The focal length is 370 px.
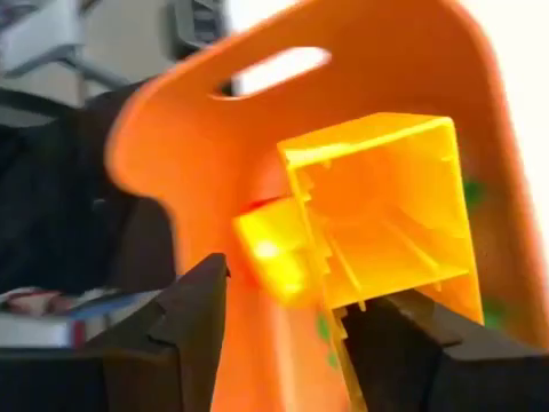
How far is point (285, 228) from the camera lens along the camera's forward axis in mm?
205

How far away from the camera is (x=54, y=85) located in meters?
1.66

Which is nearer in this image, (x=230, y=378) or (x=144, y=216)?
(x=230, y=378)

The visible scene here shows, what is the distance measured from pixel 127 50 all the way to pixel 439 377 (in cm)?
184.6

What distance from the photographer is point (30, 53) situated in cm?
70.4

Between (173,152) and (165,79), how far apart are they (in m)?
0.05

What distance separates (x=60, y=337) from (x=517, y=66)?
74.5 cm

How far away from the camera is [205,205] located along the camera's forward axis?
0.25 m

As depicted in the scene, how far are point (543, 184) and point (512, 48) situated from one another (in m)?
0.07

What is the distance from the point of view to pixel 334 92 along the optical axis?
0.635 ft

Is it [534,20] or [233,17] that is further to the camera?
[233,17]

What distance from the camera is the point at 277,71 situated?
0.29 m

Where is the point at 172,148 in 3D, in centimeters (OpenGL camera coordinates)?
(-6.1, 3.4, -21.7)

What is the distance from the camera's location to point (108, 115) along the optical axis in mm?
768

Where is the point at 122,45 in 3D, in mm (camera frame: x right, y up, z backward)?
(-691, 733, -1642)

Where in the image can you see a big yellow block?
(387, 218)

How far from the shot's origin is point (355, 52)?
0.516 ft
